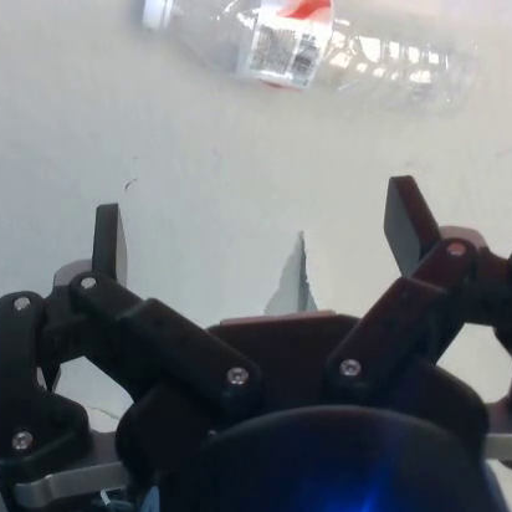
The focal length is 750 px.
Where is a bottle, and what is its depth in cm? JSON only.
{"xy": [393, 56], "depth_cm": 50.1}
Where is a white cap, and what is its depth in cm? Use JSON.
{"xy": [150, 19], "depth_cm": 50.8}
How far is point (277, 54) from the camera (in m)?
0.500
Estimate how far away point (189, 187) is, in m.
0.637
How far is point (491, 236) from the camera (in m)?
0.651
